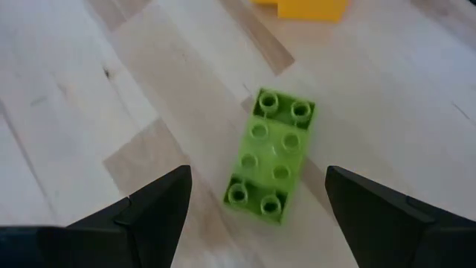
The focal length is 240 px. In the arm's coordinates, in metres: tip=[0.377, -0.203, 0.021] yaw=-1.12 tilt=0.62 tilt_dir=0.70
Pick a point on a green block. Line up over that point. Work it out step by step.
Green block: pixel (271, 155)
Spot straight below the gripper: (263, 179)
Gap right in the image: about 0.003 m
Gap up in the image: about 0.012 m
Image right, in the arm's axes = (cos(yaw), sin(yaw)) = (cos(-1.12), sin(-1.12)) = (0.436, -0.900)
Image up, in the arm's axes = (-sin(yaw), cos(yaw)) = (0.900, 0.436)
Move = gap right * image right + gap up * image up = 0.003 * (0.436, -0.900) + 0.012 * (0.900, 0.436) = (0.012, 0.003) m
Target = tip + move = (0.377, -0.203) + (0.012, 0.003) = (0.389, -0.200) m
Length of the move = sqrt(0.012^2 + 0.003^2) = 0.012 m
Lined up before moving (within 0.02 m)? 0.012 < 0.02, so yes
